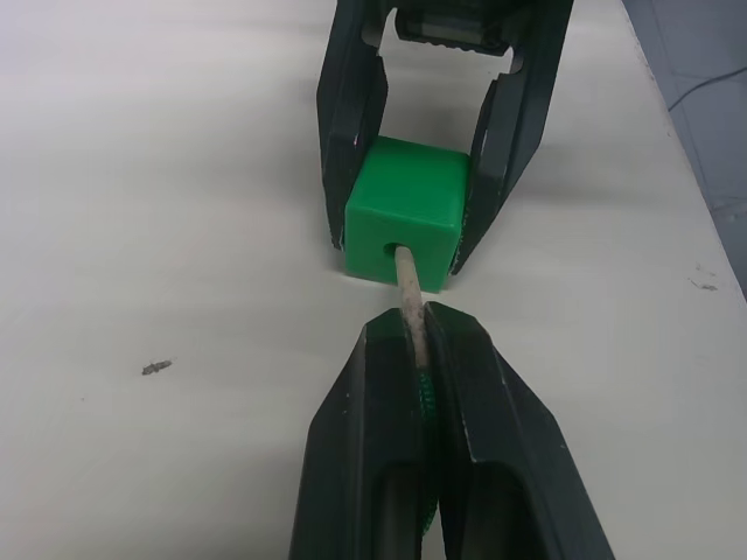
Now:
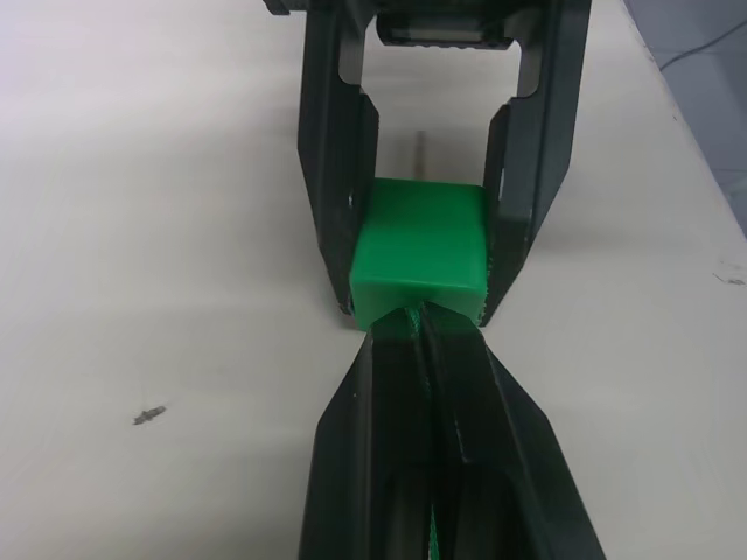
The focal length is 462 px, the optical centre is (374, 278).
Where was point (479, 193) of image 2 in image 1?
[466, 159]
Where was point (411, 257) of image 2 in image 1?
[398, 202]
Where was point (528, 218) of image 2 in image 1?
[502, 175]
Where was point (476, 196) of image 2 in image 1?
[463, 161]
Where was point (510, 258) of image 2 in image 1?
[486, 211]
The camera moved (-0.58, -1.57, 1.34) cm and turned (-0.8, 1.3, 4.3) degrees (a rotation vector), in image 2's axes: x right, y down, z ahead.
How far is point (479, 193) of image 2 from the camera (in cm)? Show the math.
Same point in image 1: (466, 159)
Lens distortion: small
Without the rotation = (466, 159) rotated by (0.8, -1.3, -4.3) degrees = (446, 146)
Parallax in y = 146 - 193 = -47 px
Pixels from centre = 146 - 278 = -132 px
Depth = (focal length * move down - pixels from centre * move ahead) / parallax = (462 * (-1.57) - (-132) * 1.34) / (-47) = (-725.34 - (-176.88)) / (-47) = -548.46 / (-47) = 11.7 cm
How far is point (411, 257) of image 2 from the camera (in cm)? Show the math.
Same point in image 1: (398, 202)
Lens distortion: small
Without the rotation = (398, 202) rotated by (0.8, -1.3, -4.3) degrees = (382, 194)
Parallax in y = 194 - 257 = -63 px
Pixels from centre = 194 - 278 = -84 px
Depth = (focal length * move down - pixels from centre * move ahead) / parallax = (462 * (-1.57) - (-84) * 1.34) / (-63) = (-725.34 - (-112.56)) / (-63) = -612.78 / (-63) = 9.7 cm
